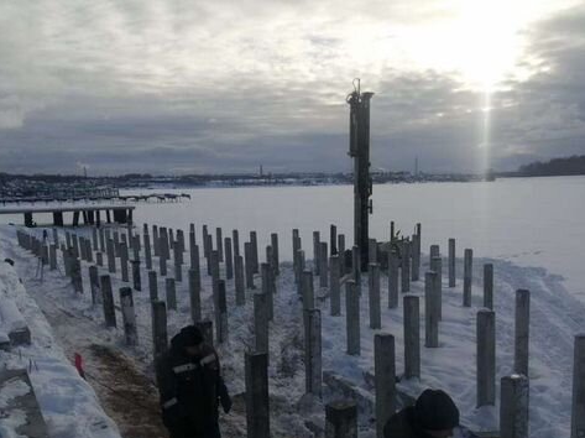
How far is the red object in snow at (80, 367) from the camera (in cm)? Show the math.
Edges: (77, 352), (81, 377)
Real size ≈ 31.1 cm
Size in pixels = √((81 − 77)² + (377 − 352)²) = 25 px
Focal length ≈ 650 px
Distance from the camera = focal length × real size / size in pixels = 650 × 31.1 / 25 = 808.6 cm
